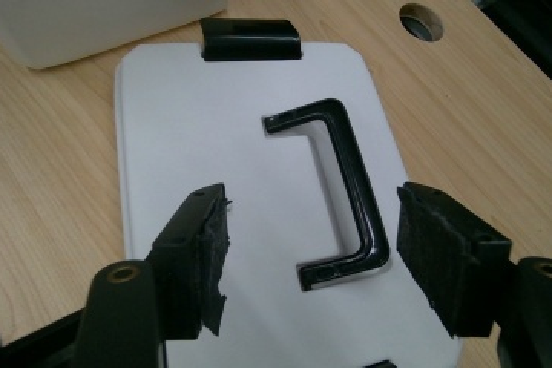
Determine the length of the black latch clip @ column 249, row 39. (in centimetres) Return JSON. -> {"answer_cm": 6.5}
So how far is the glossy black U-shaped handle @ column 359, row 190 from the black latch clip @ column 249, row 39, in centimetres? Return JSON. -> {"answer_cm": 12.7}
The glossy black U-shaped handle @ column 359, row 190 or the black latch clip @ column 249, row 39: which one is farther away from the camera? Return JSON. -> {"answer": "black latch clip"}
